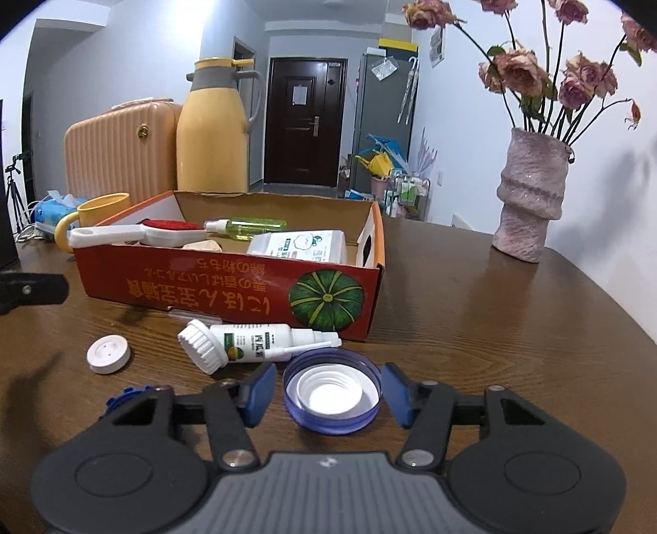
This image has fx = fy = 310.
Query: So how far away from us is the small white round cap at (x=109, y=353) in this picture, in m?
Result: It's about 0.20 m away.
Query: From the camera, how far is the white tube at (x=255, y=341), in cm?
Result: 21 cm.
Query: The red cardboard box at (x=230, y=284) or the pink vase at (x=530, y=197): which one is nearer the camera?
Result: Looks like the red cardboard box.
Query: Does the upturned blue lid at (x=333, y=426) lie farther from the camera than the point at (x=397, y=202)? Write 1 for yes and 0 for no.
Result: 0
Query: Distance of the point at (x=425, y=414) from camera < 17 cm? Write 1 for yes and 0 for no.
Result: 1
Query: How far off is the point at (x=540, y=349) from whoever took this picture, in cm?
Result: The camera is 26 cm from the point at (x=540, y=349).
